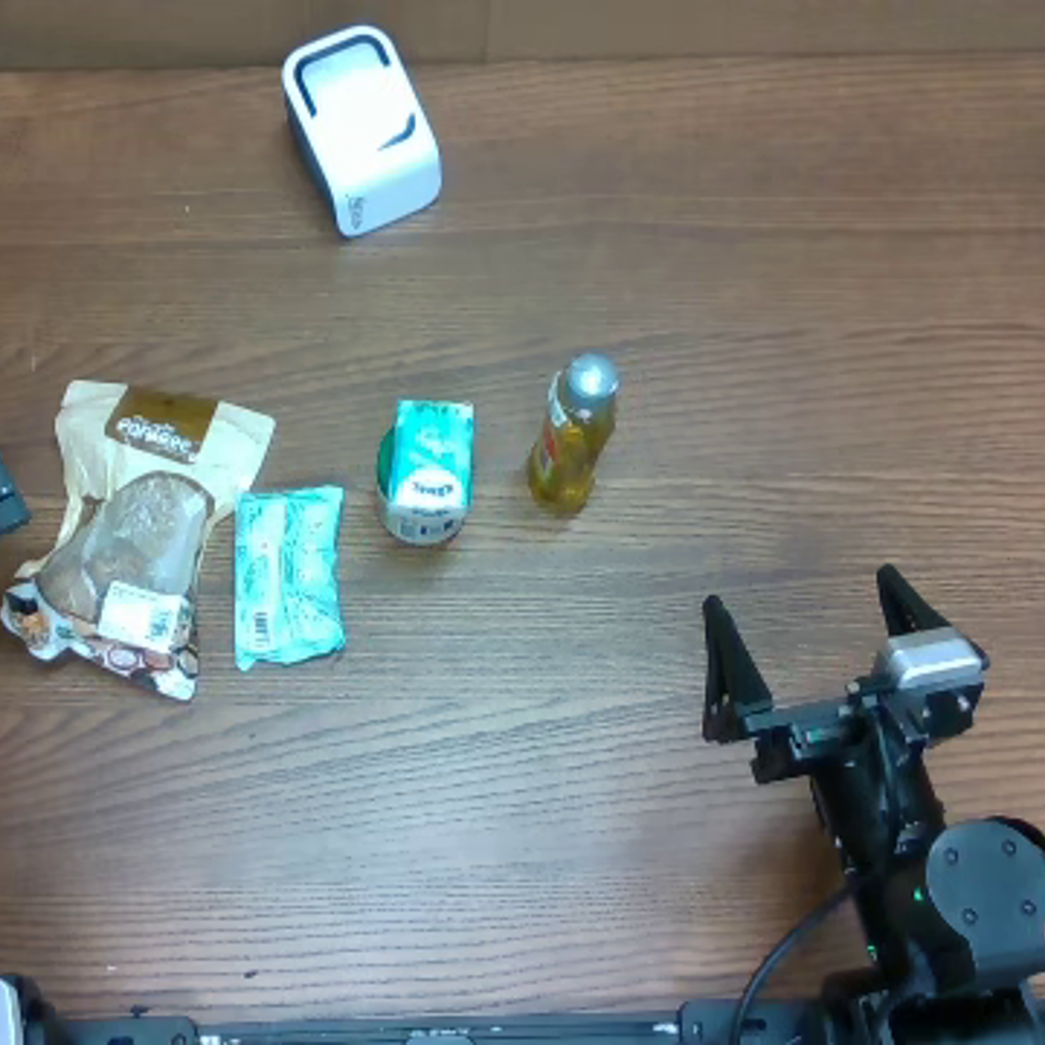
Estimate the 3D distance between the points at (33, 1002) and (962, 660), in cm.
52.7
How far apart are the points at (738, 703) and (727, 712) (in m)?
0.008
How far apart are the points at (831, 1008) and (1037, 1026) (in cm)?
10.6
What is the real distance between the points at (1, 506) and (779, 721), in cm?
45.2
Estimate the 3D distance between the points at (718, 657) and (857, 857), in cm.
12.8
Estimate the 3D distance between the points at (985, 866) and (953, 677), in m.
0.14
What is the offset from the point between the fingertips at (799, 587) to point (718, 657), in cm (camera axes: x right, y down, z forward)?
-4.8, 3.9, -0.7
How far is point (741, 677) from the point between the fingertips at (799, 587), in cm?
8.1
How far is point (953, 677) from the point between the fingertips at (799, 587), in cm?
9.3
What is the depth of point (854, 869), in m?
0.68
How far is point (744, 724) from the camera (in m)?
0.69
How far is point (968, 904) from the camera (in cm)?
58.7
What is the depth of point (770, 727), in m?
0.70
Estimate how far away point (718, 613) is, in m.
0.74
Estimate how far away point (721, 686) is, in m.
0.75
